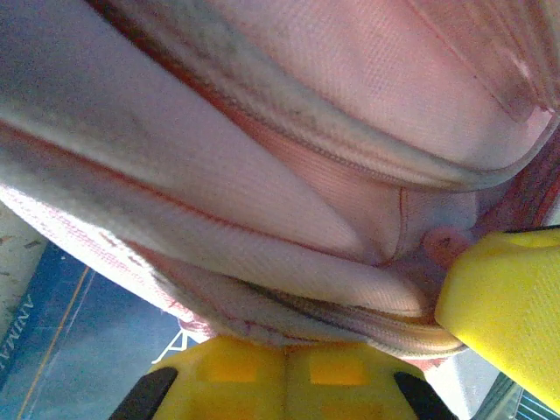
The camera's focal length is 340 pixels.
I'd like the distance from the camera to the spot at (13, 318). I need it in mm.
=> approximately 84 mm
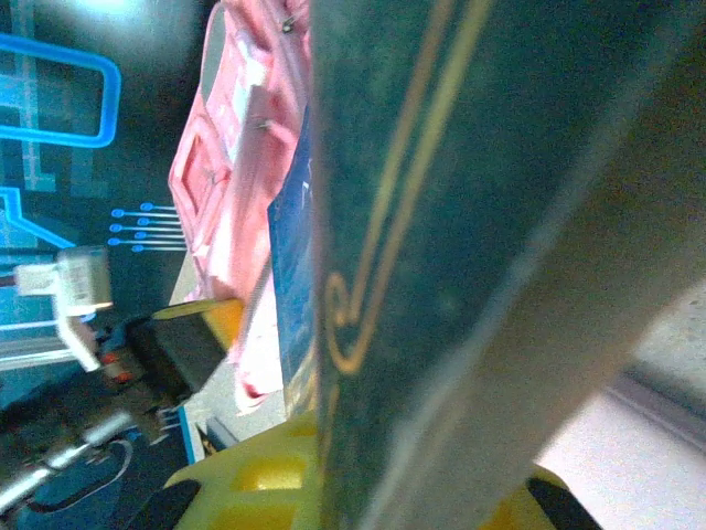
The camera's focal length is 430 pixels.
I'd like the distance from the camera to the spot at (82, 140). I need it in mm.
=> approximately 544 mm
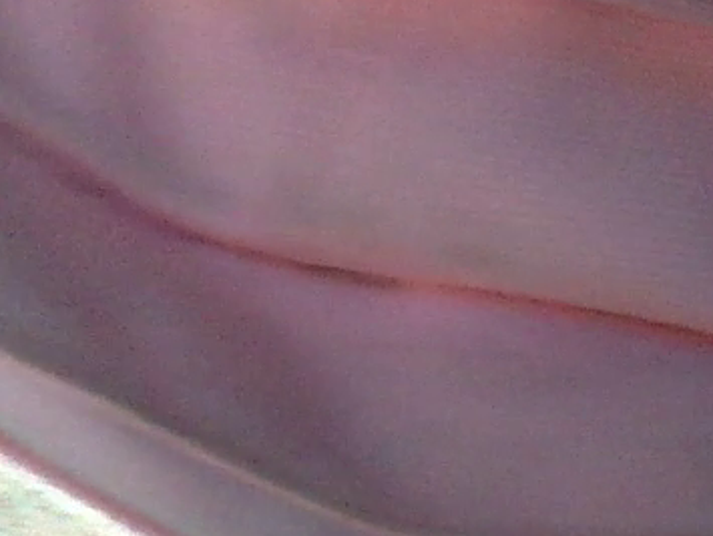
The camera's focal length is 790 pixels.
I'd like the distance from the camera to the spot at (703, 418). I need it in mm.
=> approximately 119 mm
